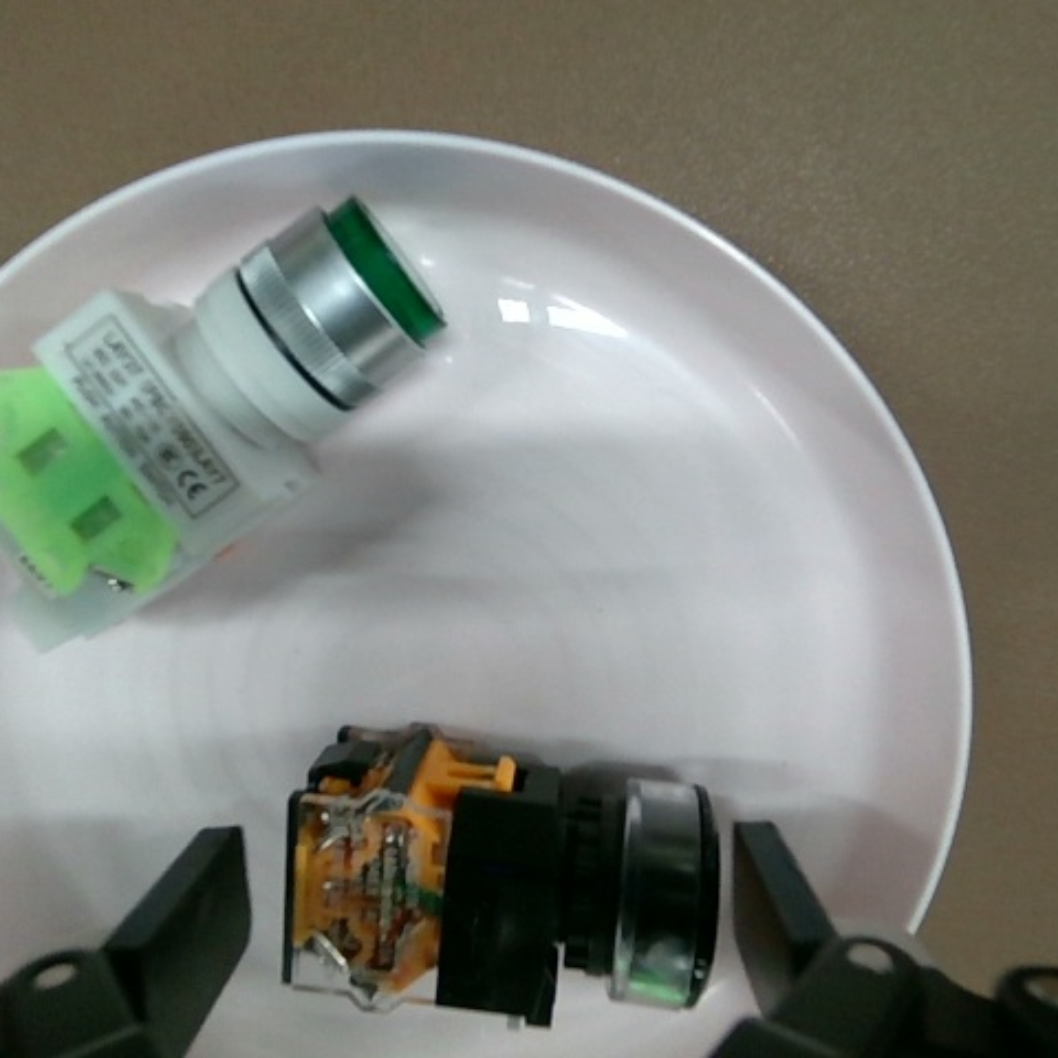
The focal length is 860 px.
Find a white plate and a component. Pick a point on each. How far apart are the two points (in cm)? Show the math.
White plate: pixel (635, 530), depth ≈ 14.7 cm
Component: pixel (463, 860), depth ≈ 12.9 cm
Offset in the image plane ≈ 5.7 cm
Depth offset = 14.7 − 12.9 = 1.8 cm
Straight-line distance = √(offset in the image plane² + depth offset²) = √(5.7² + 1.8²) = 6.0 cm
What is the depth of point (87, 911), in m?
0.160
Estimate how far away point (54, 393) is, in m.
0.120
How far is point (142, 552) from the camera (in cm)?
12.4
